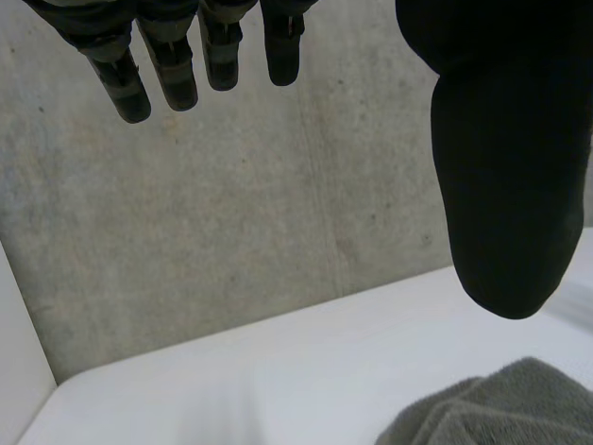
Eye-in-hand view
Prompt: From where the camera is, is point (65,82) the more distant one compared to point (579,396)?
Response: yes

Prompt: distance point (367,76) and point (579,396)
(Unit: mm)
Response: 593mm

Prompt: How far away from the viewer does point (194,420) sit, in mm?
Response: 520mm

Prompt: From this vantage point, how far off is point (191,307), in mm?
Response: 716mm

Prompt: Depth to point (367,76), please. (Unit: mm)
Response: 713mm

Prompt: Compare point (158,176) with point (407,187): which one is closer to the camera?
Response: point (158,176)

